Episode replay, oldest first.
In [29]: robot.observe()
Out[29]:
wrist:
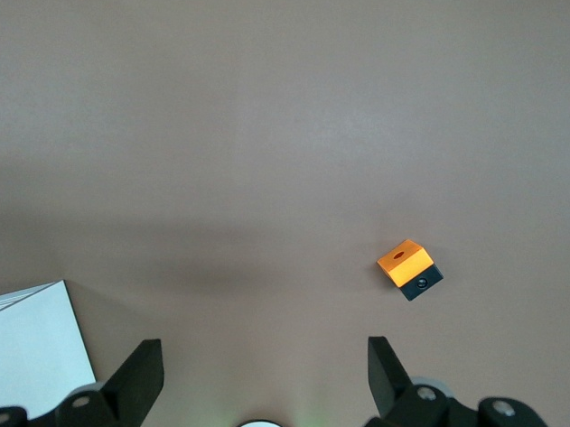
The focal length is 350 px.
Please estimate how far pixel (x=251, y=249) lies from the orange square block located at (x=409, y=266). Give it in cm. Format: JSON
{"answer_cm": 27.8}

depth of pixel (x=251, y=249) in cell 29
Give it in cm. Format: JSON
{"answer_cm": 64.5}

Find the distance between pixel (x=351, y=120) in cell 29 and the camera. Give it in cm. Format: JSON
{"answer_cm": 61.5}

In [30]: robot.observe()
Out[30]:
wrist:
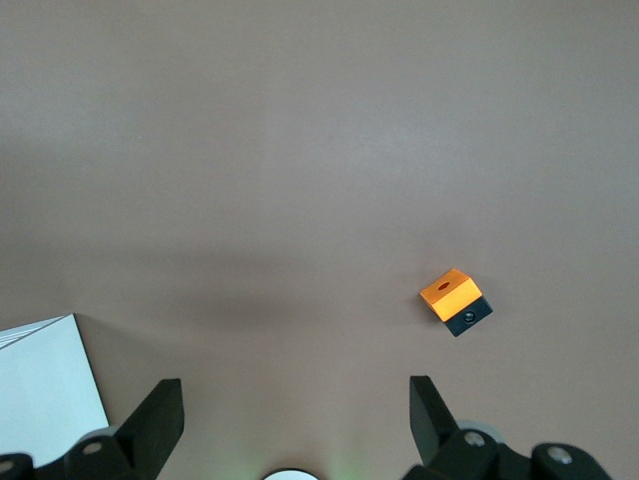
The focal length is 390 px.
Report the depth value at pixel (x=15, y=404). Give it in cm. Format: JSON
{"answer_cm": 50.0}

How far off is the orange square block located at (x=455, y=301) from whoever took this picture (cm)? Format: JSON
{"answer_cm": 58.1}

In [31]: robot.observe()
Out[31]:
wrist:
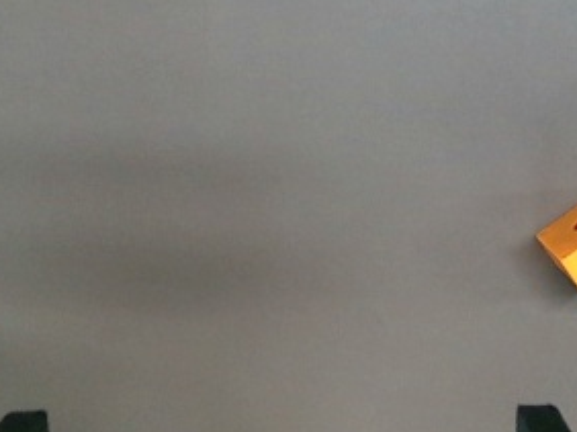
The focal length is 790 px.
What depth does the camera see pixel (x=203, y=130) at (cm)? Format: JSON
{"answer_cm": 63.8}

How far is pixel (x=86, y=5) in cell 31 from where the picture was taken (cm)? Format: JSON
{"answer_cm": 61.9}

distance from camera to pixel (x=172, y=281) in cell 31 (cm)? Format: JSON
{"answer_cm": 66.9}

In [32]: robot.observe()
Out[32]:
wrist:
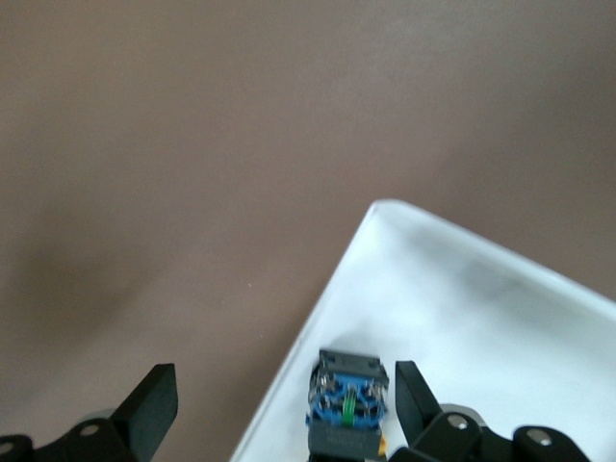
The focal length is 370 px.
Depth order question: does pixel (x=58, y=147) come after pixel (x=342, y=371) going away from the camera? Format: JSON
{"answer": true}

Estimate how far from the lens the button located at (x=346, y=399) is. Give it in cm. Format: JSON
{"answer_cm": 16.3}

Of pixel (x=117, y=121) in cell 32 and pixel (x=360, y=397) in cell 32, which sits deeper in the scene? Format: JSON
{"answer": "pixel (x=117, y=121) in cell 32"}

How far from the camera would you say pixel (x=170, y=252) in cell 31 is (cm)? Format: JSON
{"answer_cm": 66.4}

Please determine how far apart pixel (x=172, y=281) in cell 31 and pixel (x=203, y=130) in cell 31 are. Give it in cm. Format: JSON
{"answer_cm": 12.9}

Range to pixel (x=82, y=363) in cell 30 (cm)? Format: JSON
{"answer_cm": 64.4}

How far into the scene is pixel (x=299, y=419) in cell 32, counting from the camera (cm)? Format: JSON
{"answer_cm": 18.8}

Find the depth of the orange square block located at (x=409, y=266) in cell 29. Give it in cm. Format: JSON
{"answer_cm": 57.8}

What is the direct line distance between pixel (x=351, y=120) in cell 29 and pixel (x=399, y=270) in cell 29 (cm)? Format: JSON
{"answer_cm": 27.1}

